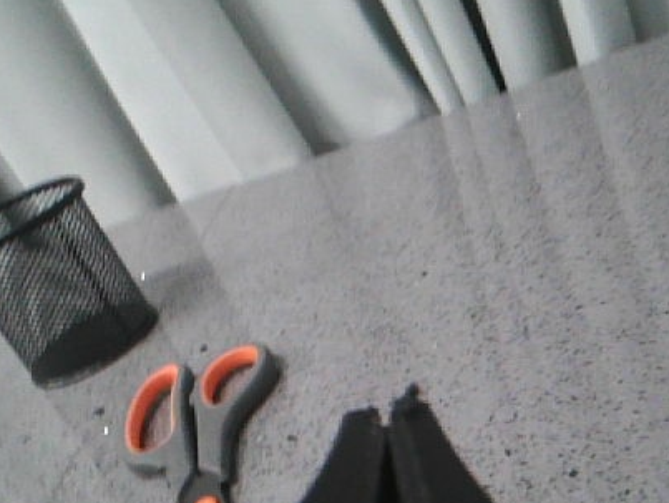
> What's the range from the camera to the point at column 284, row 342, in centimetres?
~42.6 cm
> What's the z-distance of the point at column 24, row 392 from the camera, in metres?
~0.505 m
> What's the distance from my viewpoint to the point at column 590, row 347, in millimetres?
~316 mm
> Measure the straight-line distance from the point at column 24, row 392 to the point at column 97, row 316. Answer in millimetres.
~66 mm
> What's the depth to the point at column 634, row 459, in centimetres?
~25.9 cm
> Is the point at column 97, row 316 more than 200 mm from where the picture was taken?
Yes
